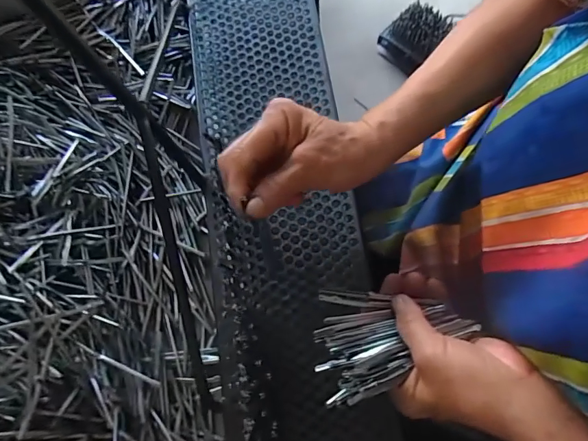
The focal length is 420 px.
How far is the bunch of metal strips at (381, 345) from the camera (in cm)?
31.0
